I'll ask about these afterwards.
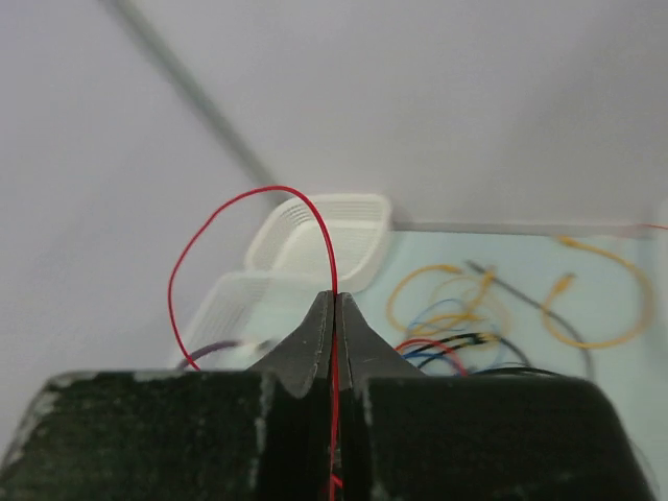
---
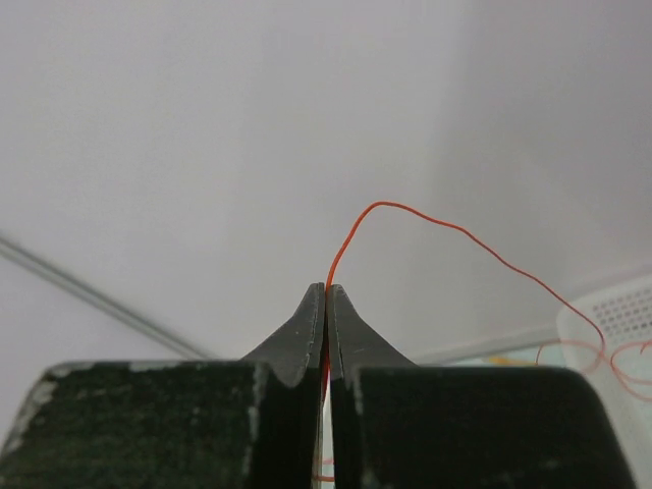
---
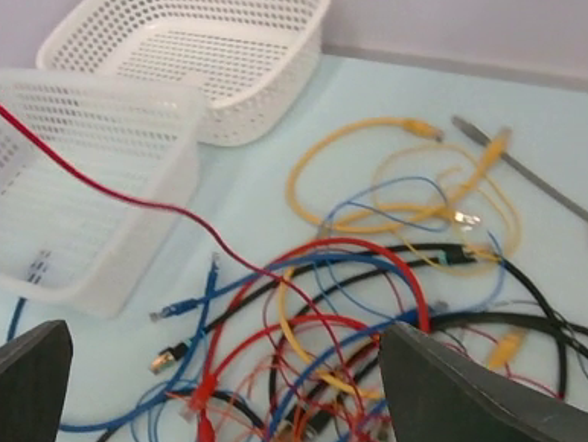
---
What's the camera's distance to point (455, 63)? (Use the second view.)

0.386 m

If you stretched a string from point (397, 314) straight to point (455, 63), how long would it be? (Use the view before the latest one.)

0.456 m

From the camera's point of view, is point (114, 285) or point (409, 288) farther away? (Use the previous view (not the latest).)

point (114, 285)

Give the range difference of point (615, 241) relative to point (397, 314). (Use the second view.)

-0.212 m

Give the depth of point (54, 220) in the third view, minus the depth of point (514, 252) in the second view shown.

0.105 m

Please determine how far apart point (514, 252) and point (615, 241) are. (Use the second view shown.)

0.122 m

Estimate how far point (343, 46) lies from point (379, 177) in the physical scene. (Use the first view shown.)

0.289 m

